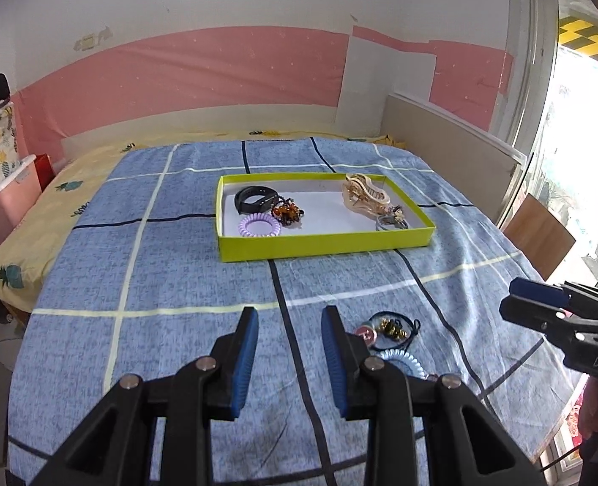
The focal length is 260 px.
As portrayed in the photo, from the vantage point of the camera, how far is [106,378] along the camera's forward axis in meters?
0.148

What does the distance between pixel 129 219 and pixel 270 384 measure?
296 mm

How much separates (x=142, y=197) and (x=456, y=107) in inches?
49.59

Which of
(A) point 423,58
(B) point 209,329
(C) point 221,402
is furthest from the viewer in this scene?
(A) point 423,58

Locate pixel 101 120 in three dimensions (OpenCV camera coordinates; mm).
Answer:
(-1128, -718, 1046)

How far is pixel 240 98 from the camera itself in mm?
1230

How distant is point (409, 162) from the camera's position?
23.33 inches

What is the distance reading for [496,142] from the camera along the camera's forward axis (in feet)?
2.345

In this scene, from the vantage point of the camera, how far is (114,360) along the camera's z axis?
16.3 cm

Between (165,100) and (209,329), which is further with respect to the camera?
(165,100)

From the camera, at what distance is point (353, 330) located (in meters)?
0.223

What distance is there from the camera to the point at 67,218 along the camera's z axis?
2.208ft

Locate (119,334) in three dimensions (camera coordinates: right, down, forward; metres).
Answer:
(-0.162, 0.083, 0.184)

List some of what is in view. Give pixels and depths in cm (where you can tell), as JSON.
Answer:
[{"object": "black wristband", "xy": [254, 199]}, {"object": "pink round charm", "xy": [365, 334]}, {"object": "blue checked bedspread", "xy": [165, 260], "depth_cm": 26.1}, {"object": "purple spiral hair tie", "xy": [260, 226]}, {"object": "pale blue spiral hair tie", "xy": [402, 359]}, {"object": "flower charm", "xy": [391, 222], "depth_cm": 36.4}]

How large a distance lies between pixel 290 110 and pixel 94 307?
4.624 ft

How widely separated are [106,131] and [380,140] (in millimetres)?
1587

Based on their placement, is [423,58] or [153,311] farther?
[423,58]

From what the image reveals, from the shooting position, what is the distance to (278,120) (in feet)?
4.459
